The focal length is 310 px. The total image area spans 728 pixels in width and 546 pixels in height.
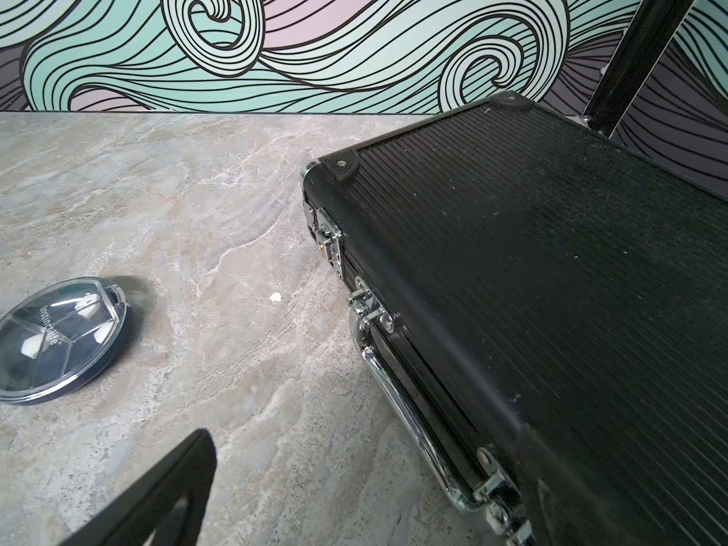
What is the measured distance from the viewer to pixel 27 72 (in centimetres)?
37.5

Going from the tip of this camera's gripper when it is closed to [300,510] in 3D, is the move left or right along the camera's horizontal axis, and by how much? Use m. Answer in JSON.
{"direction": "left", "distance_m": 0.028}

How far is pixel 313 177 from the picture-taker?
198 millimetres

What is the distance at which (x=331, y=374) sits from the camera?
0.184m

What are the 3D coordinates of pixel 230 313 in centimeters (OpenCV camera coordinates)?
(-9.0, 2.5, 20.5)

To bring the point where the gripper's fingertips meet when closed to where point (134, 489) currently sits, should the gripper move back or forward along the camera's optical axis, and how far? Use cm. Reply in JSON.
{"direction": "back", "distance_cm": 2.8}

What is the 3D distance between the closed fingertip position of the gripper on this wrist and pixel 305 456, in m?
0.078

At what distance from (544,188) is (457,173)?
0.176ft

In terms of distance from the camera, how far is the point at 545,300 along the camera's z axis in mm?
146

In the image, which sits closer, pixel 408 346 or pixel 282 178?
pixel 408 346

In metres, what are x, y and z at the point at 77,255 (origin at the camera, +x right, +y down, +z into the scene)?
(-0.219, -0.012, 0.227)

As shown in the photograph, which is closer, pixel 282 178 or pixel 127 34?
pixel 282 178

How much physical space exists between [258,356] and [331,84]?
0.335 meters

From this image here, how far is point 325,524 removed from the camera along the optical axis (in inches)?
5.60

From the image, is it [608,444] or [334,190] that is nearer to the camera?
[608,444]

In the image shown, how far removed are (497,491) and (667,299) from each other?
0.388ft

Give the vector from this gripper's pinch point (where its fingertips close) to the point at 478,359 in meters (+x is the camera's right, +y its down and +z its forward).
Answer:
(0.049, -0.017, 0.031)

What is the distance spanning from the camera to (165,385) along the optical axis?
175mm

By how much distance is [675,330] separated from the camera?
13.8cm

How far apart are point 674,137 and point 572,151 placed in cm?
21.4

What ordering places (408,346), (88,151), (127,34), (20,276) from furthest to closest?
(127,34) > (88,151) > (20,276) > (408,346)

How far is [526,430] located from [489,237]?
92 millimetres

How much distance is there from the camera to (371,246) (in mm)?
163

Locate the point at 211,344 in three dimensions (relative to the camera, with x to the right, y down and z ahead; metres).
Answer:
(-0.096, 0.042, 0.191)

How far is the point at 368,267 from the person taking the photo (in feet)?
0.527

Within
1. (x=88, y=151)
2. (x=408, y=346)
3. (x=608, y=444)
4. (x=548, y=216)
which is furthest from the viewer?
(x=88, y=151)

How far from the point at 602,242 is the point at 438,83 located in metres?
0.301
